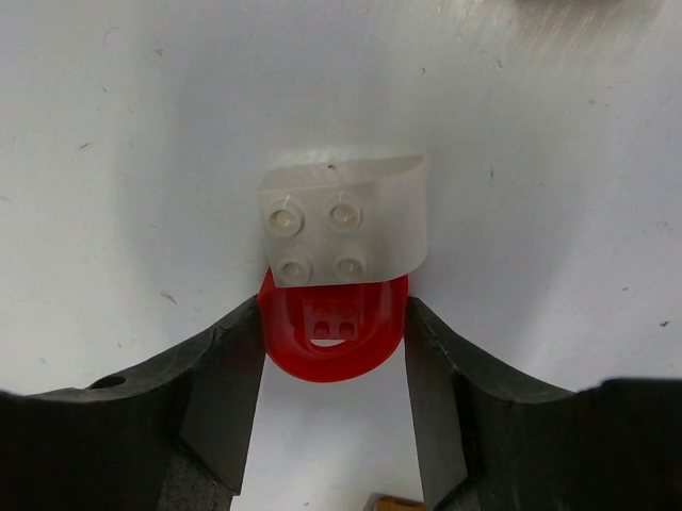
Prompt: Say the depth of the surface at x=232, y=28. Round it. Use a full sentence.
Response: Relative to the camera, the surface at x=232, y=28 sits at a depth of 0.11 metres.

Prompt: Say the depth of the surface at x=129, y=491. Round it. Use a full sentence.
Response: Relative to the camera, the surface at x=129, y=491 sits at a depth of 0.06 metres.

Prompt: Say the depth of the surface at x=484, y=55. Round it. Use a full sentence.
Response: Relative to the camera, the surface at x=484, y=55 sits at a depth of 0.11 metres.

